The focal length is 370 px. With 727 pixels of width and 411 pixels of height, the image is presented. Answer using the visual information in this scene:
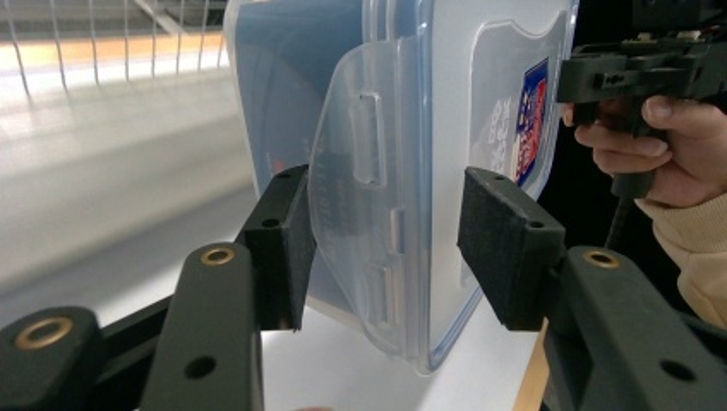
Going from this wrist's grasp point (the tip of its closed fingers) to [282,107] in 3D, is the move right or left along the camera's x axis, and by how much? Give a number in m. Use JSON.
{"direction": "left", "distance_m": 0.033}

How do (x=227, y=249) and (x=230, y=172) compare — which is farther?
(x=230, y=172)

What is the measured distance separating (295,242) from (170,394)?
45mm

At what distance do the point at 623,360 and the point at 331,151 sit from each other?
0.088 meters

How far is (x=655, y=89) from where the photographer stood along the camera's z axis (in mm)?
213

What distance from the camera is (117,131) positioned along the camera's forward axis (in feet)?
1.029

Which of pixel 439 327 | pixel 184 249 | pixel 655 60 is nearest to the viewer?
pixel 439 327

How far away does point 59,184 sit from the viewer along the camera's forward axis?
0.261m

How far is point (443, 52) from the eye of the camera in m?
0.104

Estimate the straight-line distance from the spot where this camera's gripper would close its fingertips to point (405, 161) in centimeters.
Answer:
1.1

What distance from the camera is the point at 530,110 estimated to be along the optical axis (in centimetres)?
21.3

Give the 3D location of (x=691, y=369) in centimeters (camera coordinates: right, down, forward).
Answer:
(4.3, 2.2, 4.9)

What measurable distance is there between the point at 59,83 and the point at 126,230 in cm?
16.7

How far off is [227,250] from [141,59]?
40.4 cm

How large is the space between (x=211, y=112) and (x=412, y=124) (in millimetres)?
337

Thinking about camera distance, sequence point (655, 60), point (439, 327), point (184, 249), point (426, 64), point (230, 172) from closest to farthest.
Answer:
1. point (426, 64)
2. point (439, 327)
3. point (655, 60)
4. point (184, 249)
5. point (230, 172)

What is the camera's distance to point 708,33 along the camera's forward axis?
9.00 inches

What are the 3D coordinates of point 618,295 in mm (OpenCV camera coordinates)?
(44, 15, 63)

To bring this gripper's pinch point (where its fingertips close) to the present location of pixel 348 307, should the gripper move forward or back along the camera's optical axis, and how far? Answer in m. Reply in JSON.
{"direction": "forward", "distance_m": 0.051}

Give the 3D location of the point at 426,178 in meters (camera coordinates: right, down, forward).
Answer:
(0.018, -0.008, 0.106)

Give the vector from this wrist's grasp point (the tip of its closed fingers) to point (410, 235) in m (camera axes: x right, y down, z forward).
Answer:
(0.009, 0.014, 0.005)

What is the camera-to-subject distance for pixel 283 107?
12.9 centimetres

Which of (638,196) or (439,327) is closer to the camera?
(439,327)

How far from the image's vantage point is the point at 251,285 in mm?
68

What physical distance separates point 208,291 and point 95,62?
15.55 inches

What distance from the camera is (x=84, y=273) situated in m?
0.238

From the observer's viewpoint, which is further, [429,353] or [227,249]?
[429,353]
